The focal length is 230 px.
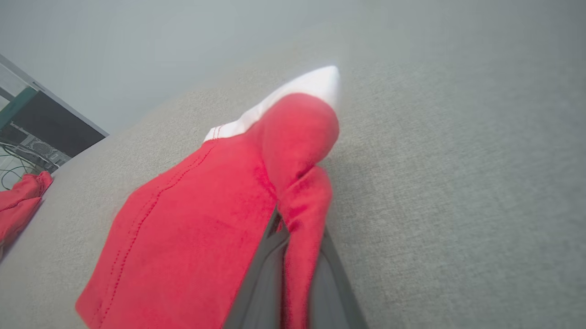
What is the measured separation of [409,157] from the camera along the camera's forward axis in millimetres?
150

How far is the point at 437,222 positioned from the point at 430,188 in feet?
0.071

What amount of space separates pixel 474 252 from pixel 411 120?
99 millimetres

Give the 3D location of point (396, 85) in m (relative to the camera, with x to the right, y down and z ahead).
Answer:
(0.089, -0.083, 0.191)

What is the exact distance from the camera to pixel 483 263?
105mm

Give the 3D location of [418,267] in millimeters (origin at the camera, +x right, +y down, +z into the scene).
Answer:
(65, 43, 115)

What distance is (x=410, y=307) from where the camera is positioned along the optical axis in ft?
0.352

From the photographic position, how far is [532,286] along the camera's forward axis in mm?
94

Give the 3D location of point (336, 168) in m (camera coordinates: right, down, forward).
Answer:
(0.033, -0.011, 0.169)

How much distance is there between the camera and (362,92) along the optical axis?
204 mm

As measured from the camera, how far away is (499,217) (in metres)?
0.112

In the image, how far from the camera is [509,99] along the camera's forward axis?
143mm

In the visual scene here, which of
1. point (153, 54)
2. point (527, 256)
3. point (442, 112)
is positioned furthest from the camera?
point (153, 54)

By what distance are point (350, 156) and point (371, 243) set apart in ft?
0.225

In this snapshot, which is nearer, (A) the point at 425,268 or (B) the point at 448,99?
(A) the point at 425,268

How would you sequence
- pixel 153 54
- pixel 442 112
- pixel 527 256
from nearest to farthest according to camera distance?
pixel 527 256 < pixel 442 112 < pixel 153 54

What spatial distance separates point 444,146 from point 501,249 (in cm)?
6.8

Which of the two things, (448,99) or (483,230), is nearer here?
(483,230)

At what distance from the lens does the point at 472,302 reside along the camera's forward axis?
9.9 cm

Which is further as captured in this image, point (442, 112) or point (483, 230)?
point (442, 112)

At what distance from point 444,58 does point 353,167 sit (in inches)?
4.99

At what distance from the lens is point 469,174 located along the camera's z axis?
0.129 metres

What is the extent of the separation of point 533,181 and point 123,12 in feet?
2.023
